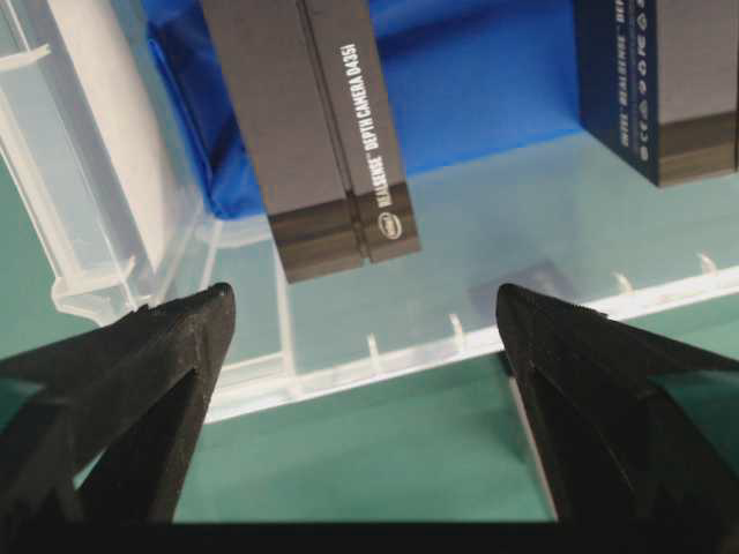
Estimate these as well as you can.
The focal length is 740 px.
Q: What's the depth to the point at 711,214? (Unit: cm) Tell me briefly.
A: The camera is 28.5 centimeters from the point at 711,214.
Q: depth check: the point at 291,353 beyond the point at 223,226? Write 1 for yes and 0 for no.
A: 0
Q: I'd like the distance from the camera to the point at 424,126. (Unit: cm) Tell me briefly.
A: I'd estimate 36.1 centimeters.
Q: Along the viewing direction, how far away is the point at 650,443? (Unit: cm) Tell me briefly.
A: 9.1 centimeters, roughly.
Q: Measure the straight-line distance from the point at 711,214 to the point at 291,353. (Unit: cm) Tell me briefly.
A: They're about 17.1 centimeters apart.
